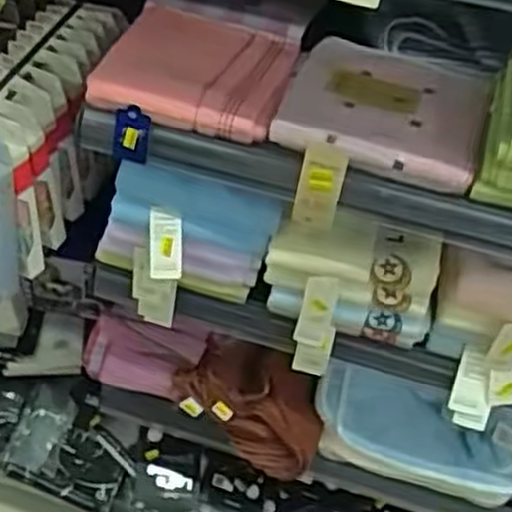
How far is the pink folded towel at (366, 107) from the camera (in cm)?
79.7
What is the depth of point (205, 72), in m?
0.81
